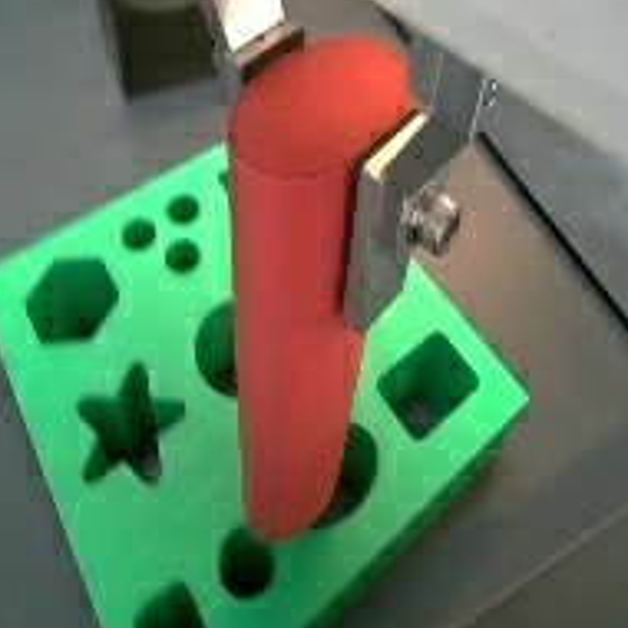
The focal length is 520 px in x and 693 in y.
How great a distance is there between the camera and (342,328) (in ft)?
0.507

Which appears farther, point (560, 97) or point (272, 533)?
point (272, 533)

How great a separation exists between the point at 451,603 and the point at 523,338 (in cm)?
15.9

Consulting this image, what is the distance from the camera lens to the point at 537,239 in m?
0.425

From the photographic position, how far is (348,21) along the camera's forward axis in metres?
0.559

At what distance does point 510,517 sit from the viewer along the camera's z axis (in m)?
0.309

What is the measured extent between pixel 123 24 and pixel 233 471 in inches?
12.52

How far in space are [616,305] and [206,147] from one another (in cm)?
33.5

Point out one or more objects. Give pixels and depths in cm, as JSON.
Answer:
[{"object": "green board", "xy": [183, 517], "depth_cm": 23.8}]

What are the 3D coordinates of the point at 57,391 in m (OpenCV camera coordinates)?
(-0.134, 0.031, 0.262)

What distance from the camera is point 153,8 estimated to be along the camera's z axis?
43.1 cm

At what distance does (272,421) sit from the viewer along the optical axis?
17.2 cm

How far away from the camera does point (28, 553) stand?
26.8 cm

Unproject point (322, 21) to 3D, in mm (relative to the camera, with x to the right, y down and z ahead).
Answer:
(8, -230, 555)

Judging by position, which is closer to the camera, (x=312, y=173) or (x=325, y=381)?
(x=312, y=173)

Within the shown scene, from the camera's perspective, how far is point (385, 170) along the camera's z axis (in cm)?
12.0

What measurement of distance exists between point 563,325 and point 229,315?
0.243 metres

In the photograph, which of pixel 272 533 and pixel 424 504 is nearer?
pixel 272 533
